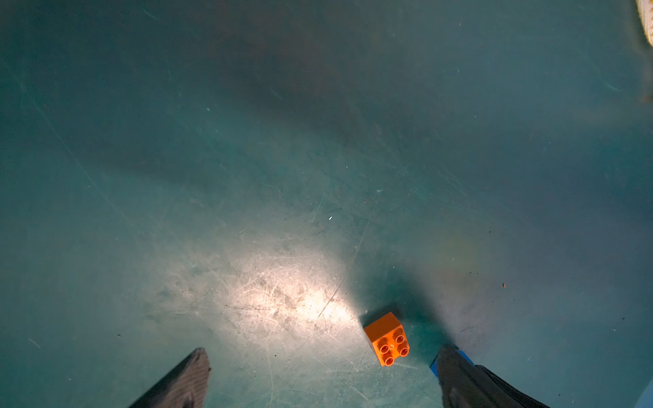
what is distance of the point at [93, 269] to the camera
Options: 32 centimetres | 3 centimetres | 15 centimetres | 7 centimetres
Answer:
15 centimetres
From the camera, how far is the point at [548, 334]?
Options: 31 centimetres | 20 centimetres
Answer:
31 centimetres
From where the camera is, is the point at [568, 391] the more distant one compared to the point at [557, 132]?
Options: No | Yes
Answer:
Yes
Say which is more distant from the camera: the point at [81, 222] or the point at [525, 134].
Options: the point at [81, 222] | the point at [525, 134]
Answer:
the point at [525, 134]
How far into the scene is the point at [228, 334], counting from the camera?
Options: 39 centimetres | 82 centimetres | 173 centimetres | 19 centimetres
Answer:
19 centimetres
